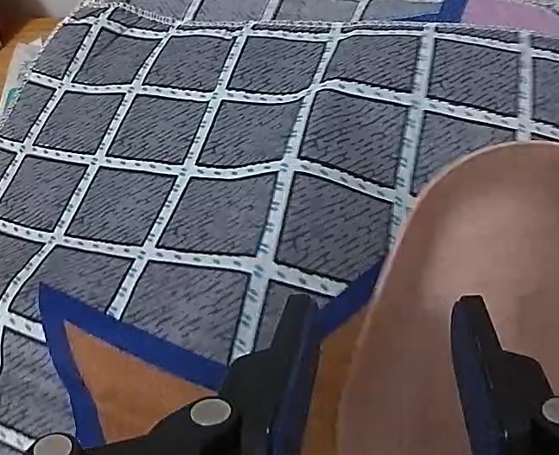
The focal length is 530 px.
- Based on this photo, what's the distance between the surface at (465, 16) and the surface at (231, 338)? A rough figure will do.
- Straight line: 17 centimetres.
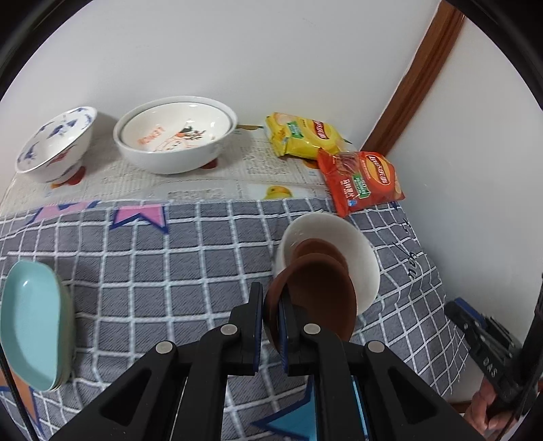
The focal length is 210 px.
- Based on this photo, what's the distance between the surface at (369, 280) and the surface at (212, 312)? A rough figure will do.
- Straight line: 17 centimetres.
